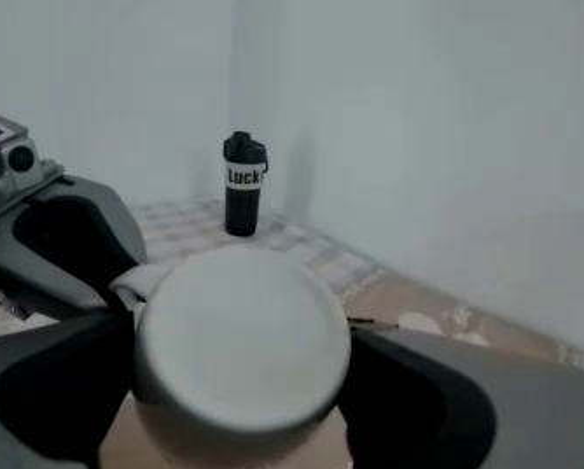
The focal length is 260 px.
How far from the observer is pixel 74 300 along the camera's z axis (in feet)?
0.292

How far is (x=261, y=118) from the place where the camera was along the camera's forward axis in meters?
0.647

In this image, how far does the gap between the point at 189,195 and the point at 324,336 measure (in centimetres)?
77.3

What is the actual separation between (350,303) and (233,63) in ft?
2.353

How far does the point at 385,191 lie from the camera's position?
47.6 cm

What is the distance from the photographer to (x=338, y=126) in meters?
0.507

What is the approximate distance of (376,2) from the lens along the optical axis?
373 millimetres

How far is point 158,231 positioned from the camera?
1.690 ft

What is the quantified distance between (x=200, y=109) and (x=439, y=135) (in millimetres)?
620

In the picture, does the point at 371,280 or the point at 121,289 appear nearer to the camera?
the point at 121,289

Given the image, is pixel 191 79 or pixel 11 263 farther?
pixel 191 79

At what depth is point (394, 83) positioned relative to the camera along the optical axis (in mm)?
409

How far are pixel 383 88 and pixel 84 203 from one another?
48.0cm

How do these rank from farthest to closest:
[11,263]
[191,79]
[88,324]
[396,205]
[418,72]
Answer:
1. [191,79]
2. [396,205]
3. [418,72]
4. [11,263]
5. [88,324]

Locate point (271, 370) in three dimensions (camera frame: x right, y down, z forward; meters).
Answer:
(-0.004, 0.036, 0.067)

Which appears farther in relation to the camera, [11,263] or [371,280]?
[371,280]

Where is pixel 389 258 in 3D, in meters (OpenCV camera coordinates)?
(0.181, 0.046, 0.500)

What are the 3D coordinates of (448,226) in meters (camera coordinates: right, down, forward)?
(0.253, -0.007, 0.414)

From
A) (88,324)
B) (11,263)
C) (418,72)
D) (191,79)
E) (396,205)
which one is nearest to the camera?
(88,324)

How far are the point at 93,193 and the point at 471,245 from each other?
0.486 meters

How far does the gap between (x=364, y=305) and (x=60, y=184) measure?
0.385 metres

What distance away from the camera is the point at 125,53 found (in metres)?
0.482

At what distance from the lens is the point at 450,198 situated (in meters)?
0.403
